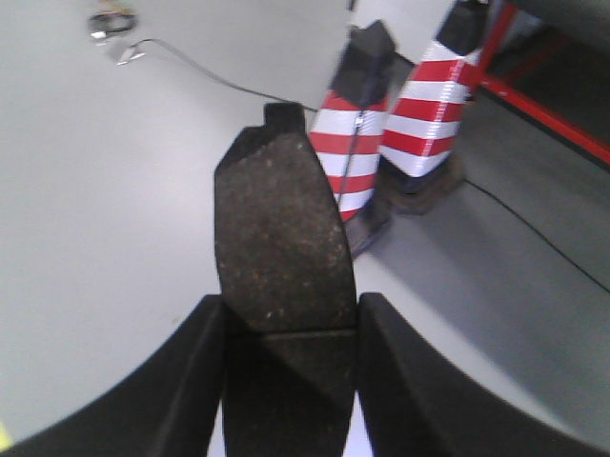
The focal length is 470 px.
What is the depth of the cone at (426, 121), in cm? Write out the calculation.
Physical size: about 56.5 cm
Endpoints: (414, 212), (440, 30)
Apparent size = sqrt((440 - 414)^2 + (212 - 30)^2) = 184 px
Distance from the camera = focal length * physical size / apparent size = 470 * 56.5 / 184 = 144.3 cm
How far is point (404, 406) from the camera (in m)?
0.089
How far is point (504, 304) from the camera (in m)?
1.393
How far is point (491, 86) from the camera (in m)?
1.891
